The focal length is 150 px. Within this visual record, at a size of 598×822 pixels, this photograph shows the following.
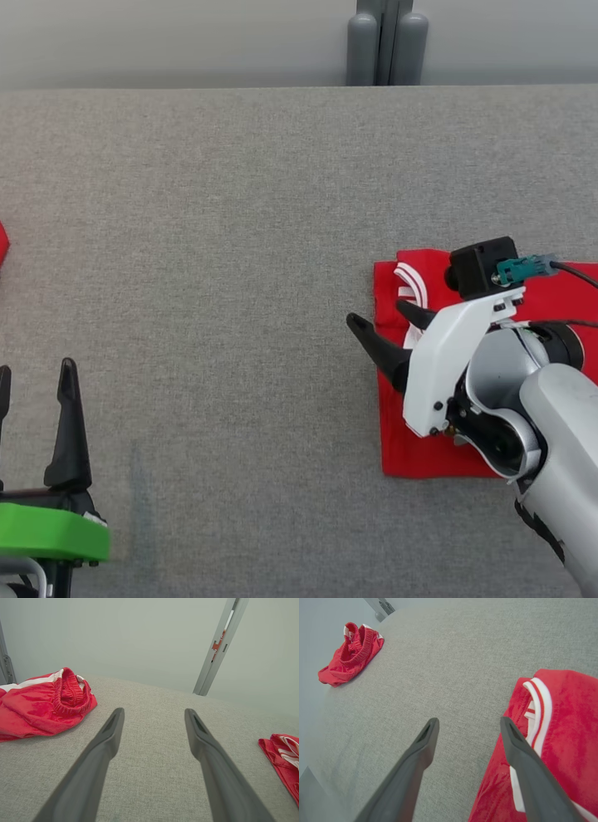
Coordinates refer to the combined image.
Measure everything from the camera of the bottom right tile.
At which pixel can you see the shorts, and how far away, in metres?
(351, 654), 0.367 metres

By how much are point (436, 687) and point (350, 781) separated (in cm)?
20.1

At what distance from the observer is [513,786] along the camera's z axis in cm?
12.3

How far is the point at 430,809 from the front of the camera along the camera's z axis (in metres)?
0.17

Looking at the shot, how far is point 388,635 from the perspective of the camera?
0.40 metres

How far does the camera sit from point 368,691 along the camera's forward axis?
0.32 metres

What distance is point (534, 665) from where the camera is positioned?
6.78 inches

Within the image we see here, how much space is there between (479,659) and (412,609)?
0.31 m

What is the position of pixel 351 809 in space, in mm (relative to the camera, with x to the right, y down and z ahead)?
(-144, 150, 238)

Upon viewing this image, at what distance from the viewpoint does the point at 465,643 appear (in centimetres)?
24.4

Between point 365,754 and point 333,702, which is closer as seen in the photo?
point 365,754

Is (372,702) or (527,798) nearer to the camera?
(527,798)

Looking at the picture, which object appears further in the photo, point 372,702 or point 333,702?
point 333,702

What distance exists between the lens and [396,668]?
0.986ft

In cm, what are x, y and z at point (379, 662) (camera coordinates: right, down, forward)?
(-14.6, -10.2, 34.4)

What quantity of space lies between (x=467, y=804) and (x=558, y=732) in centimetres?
10.9

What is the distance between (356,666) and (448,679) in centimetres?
24.4

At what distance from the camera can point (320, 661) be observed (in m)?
0.75
